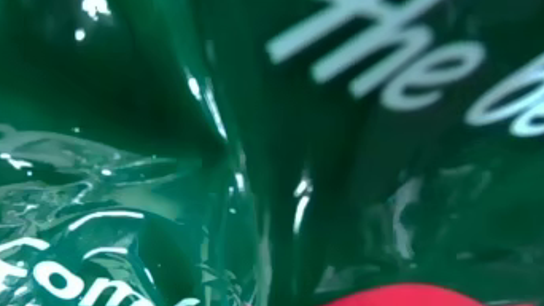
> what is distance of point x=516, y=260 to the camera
88 millimeters
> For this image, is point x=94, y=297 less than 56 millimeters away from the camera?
no
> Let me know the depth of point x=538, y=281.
90 millimeters
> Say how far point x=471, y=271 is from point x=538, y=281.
12 millimeters
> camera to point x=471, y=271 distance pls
90 millimeters
